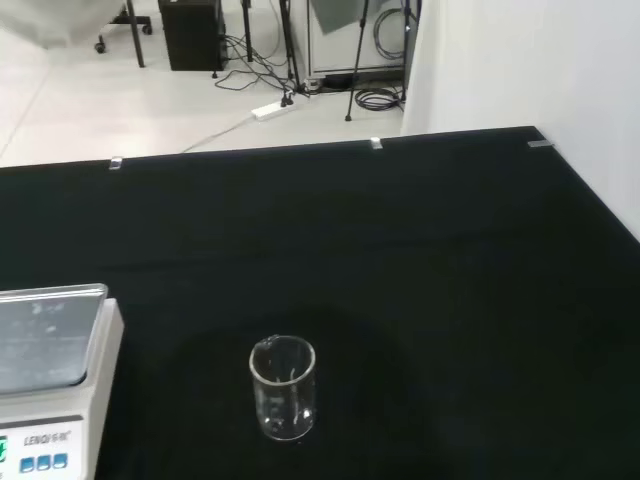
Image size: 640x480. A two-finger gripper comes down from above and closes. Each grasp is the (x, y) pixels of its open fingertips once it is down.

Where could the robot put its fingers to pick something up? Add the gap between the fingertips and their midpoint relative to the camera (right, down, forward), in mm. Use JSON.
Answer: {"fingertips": [[241, 380], [324, 372]], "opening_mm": 87, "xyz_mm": [-42, 144, 646]}

